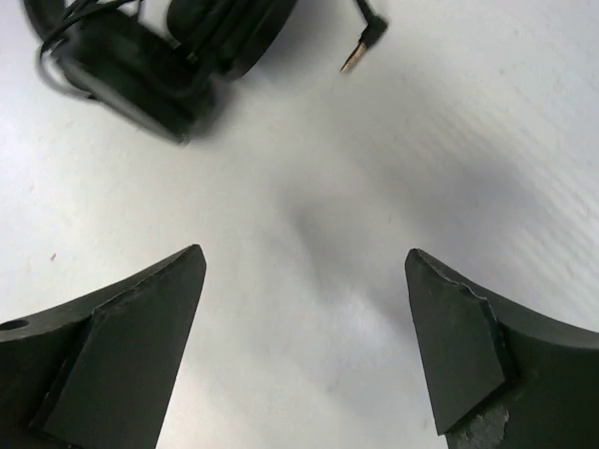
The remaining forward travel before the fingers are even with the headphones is 8.1 cm.
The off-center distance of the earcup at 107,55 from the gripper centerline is 8.3 cm to the left.
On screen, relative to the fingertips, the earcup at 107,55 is higher.
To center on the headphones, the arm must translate left.
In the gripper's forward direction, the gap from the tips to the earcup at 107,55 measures 7.2 cm.
